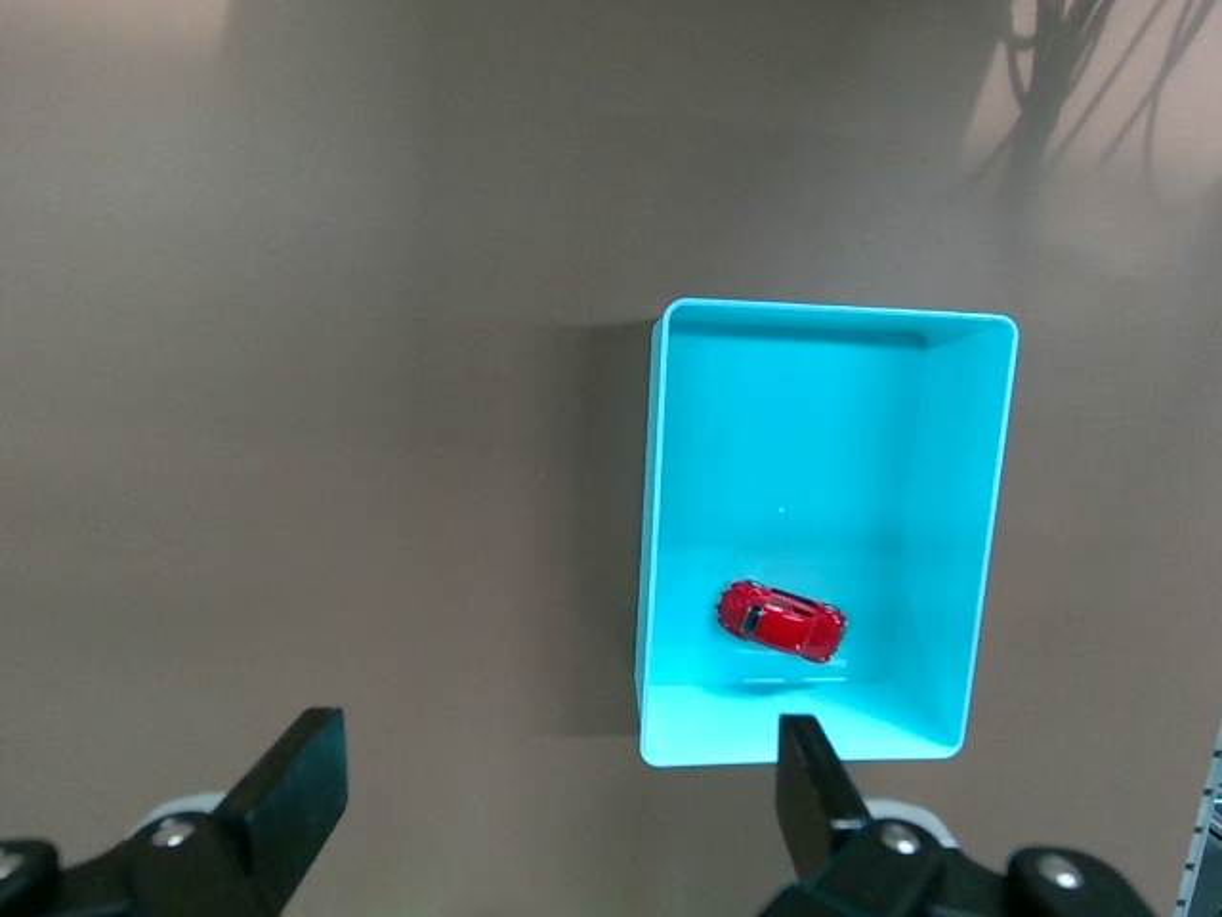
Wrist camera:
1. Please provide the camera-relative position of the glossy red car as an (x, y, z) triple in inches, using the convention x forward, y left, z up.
(20.8, -4.2, -4.3)
